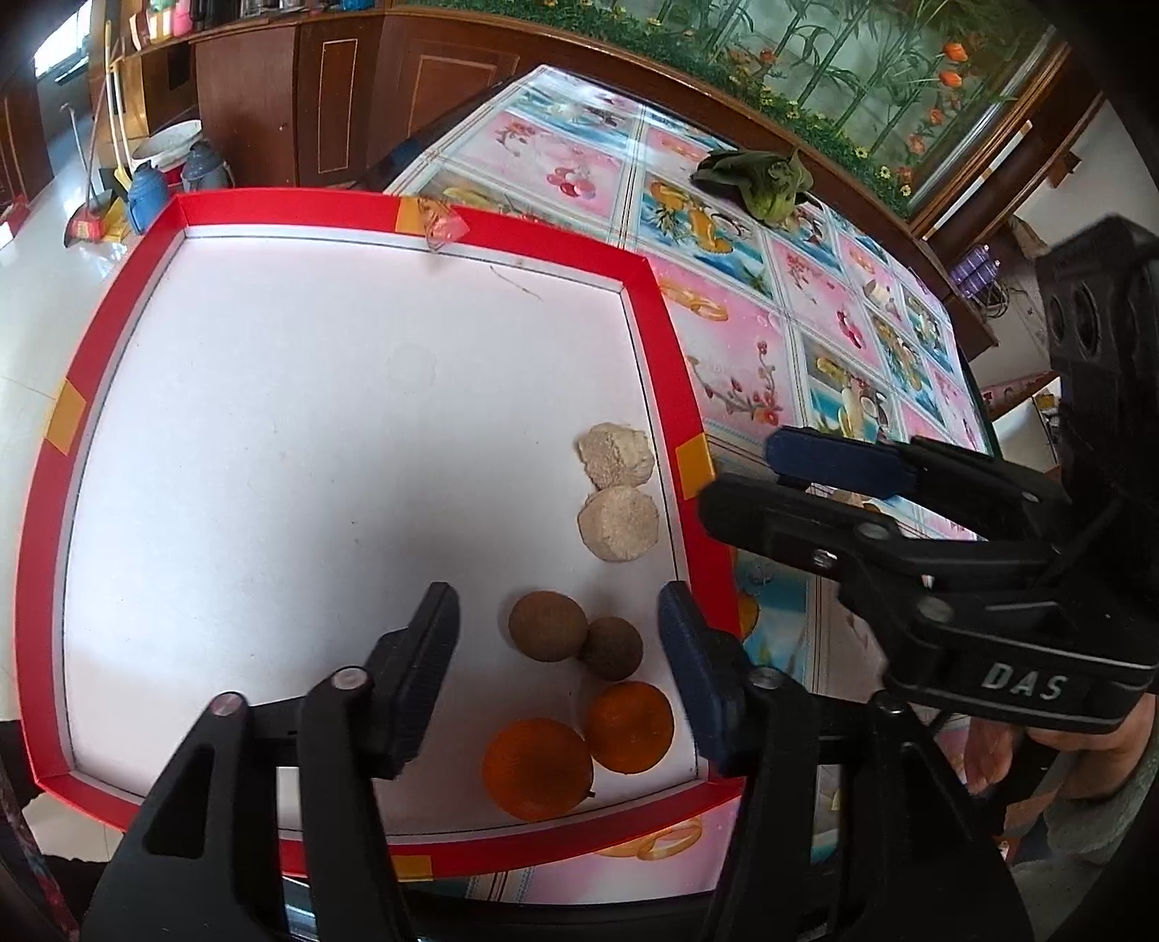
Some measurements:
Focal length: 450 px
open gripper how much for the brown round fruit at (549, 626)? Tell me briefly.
Approximately 2.5 cm.
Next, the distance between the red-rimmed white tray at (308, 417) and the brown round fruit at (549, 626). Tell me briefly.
Best guess: 11.5 cm.
